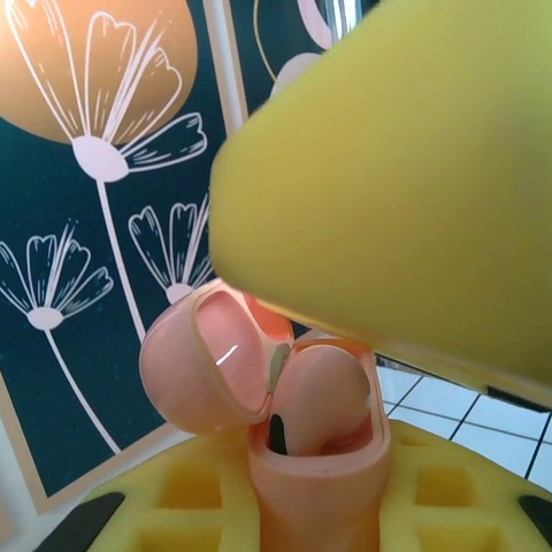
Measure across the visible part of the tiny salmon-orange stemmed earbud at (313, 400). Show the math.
True size: about 1.5 cm
Opposite edges: (271, 400), (368, 400)
Size in the image = 368 - 271 = 97 px
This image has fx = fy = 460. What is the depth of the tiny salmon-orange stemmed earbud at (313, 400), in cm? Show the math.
Distance = focal length * true size / size in the image = 460 * 1.5 / 97 = 7.1 cm
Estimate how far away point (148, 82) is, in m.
0.48
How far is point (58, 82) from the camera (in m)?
0.41
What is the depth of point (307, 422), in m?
0.07
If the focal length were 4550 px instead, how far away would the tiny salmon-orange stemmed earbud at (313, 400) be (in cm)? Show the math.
Distance = focal length * true size / size in the image = 4550 * 1.5 / 97 = 70.4 cm
